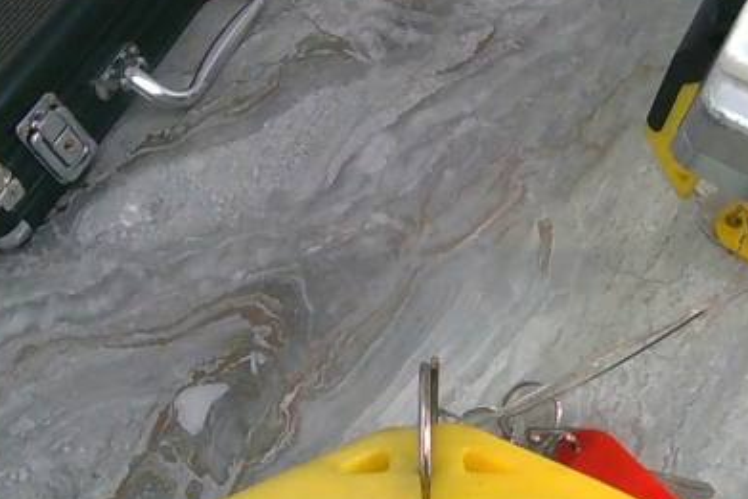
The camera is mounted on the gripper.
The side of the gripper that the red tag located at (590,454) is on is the right.
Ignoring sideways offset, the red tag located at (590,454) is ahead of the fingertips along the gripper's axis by eleven centimetres.
